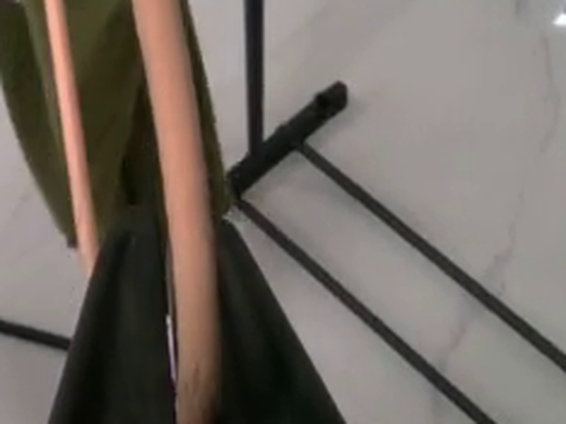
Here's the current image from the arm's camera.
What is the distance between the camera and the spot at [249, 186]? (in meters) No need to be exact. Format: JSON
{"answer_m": 1.30}

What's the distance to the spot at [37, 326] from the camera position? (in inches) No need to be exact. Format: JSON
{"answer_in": 47}

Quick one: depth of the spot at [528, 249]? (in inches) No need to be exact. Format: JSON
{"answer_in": 50}

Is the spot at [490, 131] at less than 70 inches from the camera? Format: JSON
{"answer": true}

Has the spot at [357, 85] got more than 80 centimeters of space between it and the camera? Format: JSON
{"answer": true}

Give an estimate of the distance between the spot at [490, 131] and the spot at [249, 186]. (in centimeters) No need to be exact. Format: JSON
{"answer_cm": 39}

